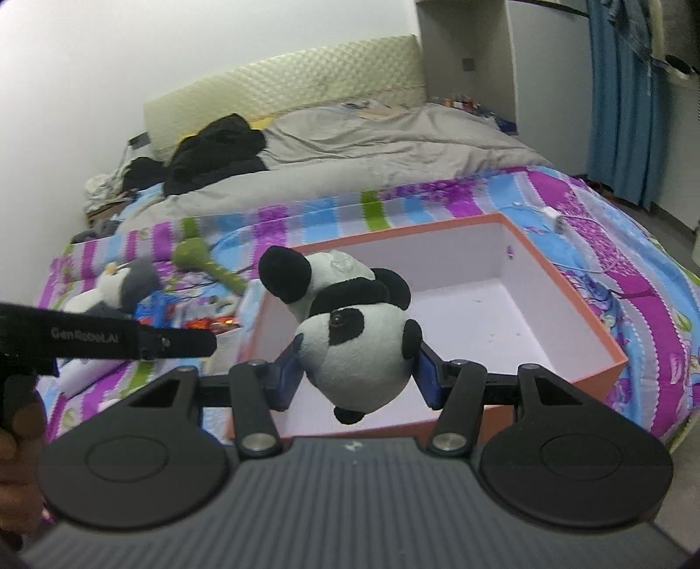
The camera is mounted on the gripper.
Query: Camera distance of the plush panda? [inches]
It may not be in the frame, in which case answer unknown.
Result: 4.6 inches from the camera.
Query: Next: point (530,202) or point (225,167), which is closer to the camera?
Result: Point (530,202), I think.
Query: I'd like the distance from the camera to the orange box at (582,302). [inches]
It may not be in the frame, in which case answer unknown.
Result: 10.2 inches.
Query: I want the one farther from the camera, point (128,347) or point (323,70).
Result: It would be point (323,70).
Query: Looking at this photo, is point (551,320) farther from the camera than the grey duvet at (372,145)? It may not be in the frame, in which case answer unknown.
Result: no
